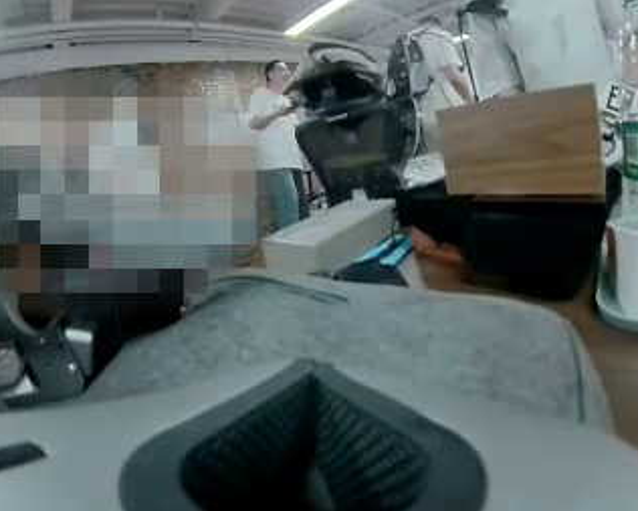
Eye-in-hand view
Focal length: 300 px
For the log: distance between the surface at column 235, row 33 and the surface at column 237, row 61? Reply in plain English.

approx 19.3 inches

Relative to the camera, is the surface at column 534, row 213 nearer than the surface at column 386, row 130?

yes

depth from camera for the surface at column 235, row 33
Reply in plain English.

Around 113.6 inches.

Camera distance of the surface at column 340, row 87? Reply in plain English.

44.8 inches from the camera.

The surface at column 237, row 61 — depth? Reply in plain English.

The camera is 132.4 inches from the surface at column 237, row 61.

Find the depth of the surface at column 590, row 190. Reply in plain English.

Close to 9.8 inches.

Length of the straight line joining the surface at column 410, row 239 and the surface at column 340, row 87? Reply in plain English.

Close to 36.2 inches.

